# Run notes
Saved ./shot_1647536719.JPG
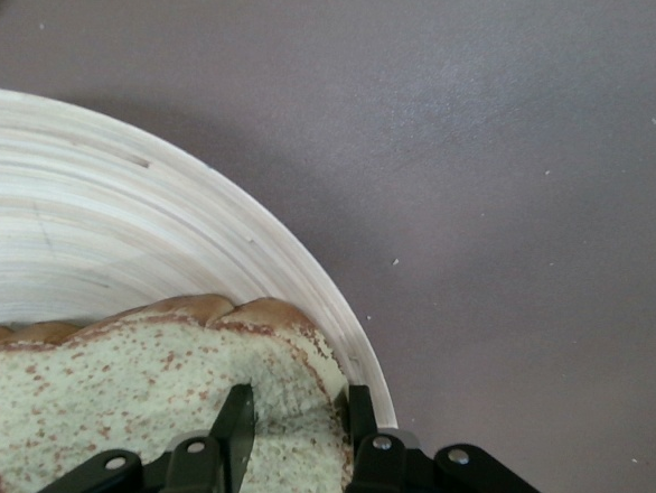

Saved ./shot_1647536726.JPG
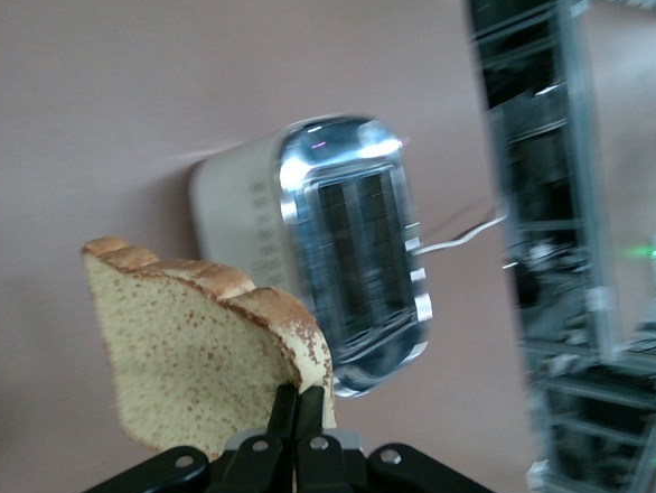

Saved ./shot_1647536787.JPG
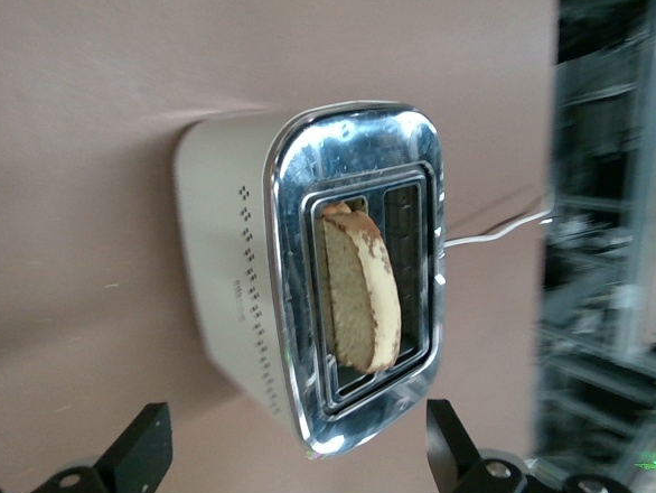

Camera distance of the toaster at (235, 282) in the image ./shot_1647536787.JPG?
0.306 m from the camera.
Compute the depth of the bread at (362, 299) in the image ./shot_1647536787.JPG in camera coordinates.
Depth: 0.252 m.
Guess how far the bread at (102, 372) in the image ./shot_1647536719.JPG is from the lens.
It's roughly 0.156 m from the lens.
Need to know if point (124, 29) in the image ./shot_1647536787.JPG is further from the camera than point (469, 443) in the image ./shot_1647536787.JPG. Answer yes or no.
yes
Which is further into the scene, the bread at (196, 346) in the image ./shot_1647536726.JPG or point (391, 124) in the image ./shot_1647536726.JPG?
That would be point (391, 124) in the image ./shot_1647536726.JPG.
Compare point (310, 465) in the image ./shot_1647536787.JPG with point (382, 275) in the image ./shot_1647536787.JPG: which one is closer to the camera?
I'd say point (382, 275) in the image ./shot_1647536787.JPG.
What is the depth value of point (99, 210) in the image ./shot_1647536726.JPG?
0.411 m, roughly.
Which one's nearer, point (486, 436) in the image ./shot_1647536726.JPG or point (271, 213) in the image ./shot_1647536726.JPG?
Pretty sure it's point (271, 213) in the image ./shot_1647536726.JPG.
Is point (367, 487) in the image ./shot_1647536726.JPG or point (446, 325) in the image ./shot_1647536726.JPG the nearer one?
Point (367, 487) in the image ./shot_1647536726.JPG, I think.
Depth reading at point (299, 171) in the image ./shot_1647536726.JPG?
It's roughly 0.345 m from the lens.
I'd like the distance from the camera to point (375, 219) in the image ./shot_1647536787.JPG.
Depth: 0.295 m.
